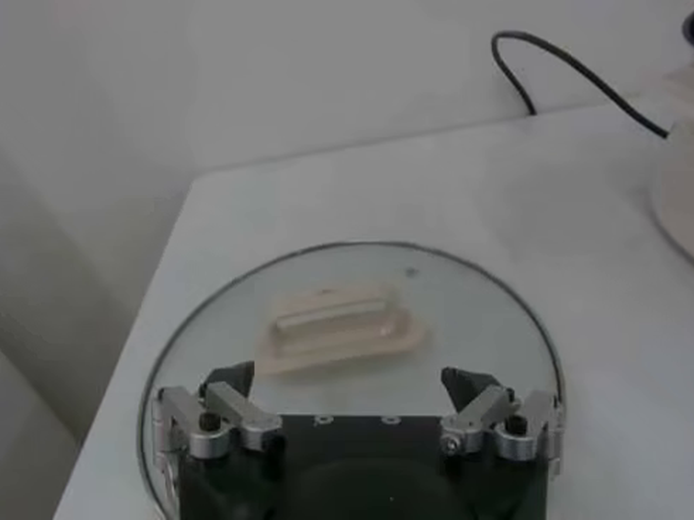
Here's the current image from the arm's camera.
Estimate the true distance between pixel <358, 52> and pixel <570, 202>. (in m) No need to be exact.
0.29 m
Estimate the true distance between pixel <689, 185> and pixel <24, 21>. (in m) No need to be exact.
0.65 m
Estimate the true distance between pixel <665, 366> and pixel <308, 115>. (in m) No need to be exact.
0.46 m
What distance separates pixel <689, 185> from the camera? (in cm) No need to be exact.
35 cm
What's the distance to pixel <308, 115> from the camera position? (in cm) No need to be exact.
59 cm
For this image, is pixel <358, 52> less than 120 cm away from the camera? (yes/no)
yes
